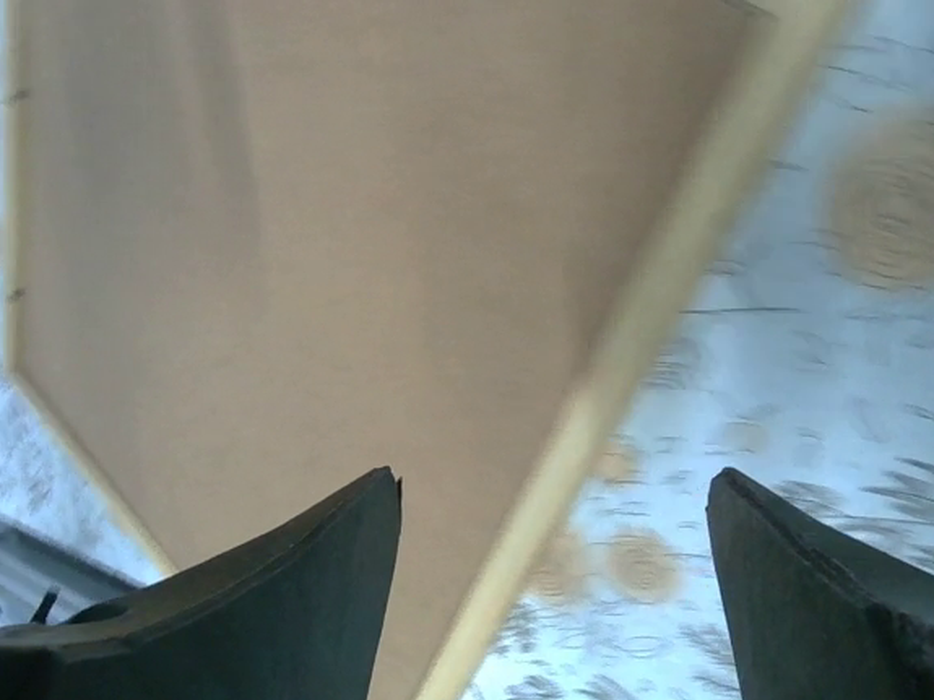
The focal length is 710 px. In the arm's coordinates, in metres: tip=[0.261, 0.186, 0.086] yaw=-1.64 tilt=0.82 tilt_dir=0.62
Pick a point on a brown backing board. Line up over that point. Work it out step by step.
Brown backing board: pixel (340, 190)
Spot straight below the gripper: (708, 396)
Error right in the picture ≈ -0.144 m
Error up in the picture ≈ 0.062 m
Picture right, in the arm's axes = (cos(yaw), sin(yaw)) = (cos(-1.64), sin(-1.64)) = (-0.069, -0.998)
Picture up, in the arm's axes = (-sin(yaw), cos(yaw)) = (0.998, -0.069)
Move = error right × picture right + error up × picture up = -0.144 × (-0.069, -0.998) + 0.062 × (0.998, -0.069) = (0.072, 0.139) m
Goal = tip + move = (0.261, 0.186) + (0.072, 0.139) = (0.333, 0.325) m
Length of the move = √(0.072² + 0.139²) = 0.157 m
Already lined up (within 0.02 m)? 0.157 ≥ 0.02, so no
